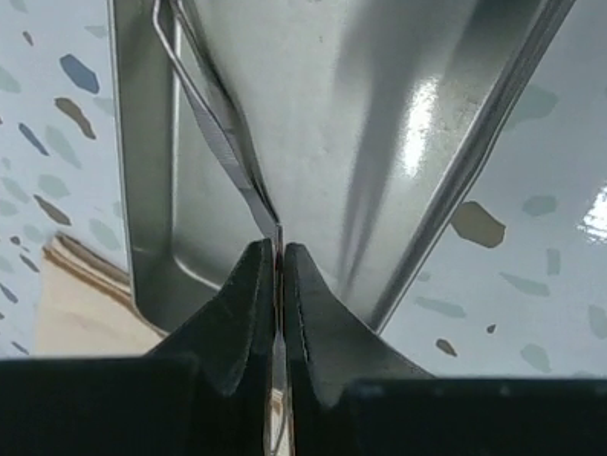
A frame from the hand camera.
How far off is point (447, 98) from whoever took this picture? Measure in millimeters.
147 millimeters
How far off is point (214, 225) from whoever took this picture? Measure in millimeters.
226 millimeters
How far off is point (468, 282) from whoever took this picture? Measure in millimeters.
193 millimeters
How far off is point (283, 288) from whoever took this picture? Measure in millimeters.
120 millimeters
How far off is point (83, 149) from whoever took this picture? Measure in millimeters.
224 millimeters
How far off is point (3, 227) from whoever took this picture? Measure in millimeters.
301 millimeters
